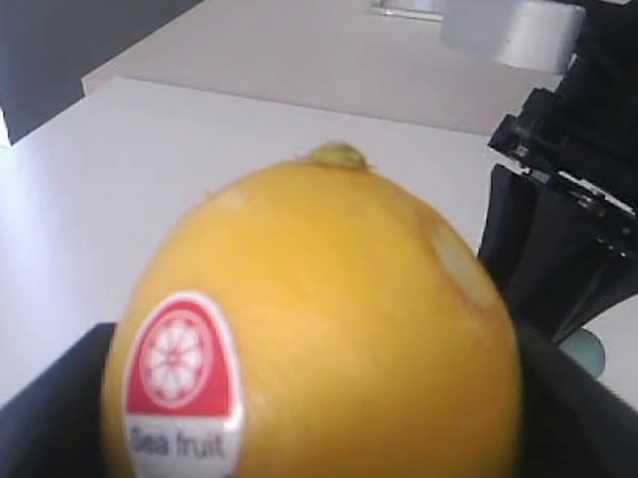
Input: How far is the lemon at (321, 364) from me, looking through this camera (inches)?
Output: 3.3in
Input: Can you see whether the surface at (235, 163) or the surface at (387, 439) is farther from the camera?
Output: the surface at (235, 163)
Input: What's farther from the viewpoint: the surface at (249, 199) or the surface at (127, 155)?
Output: the surface at (127, 155)
Input: Distance from camera to the surface at (407, 124): does it exceed 50in? (yes/no)
Output: no
Input: I want to know how far the surface at (21, 86) is from the camera. (Unit: inches)
Output: 43.5in
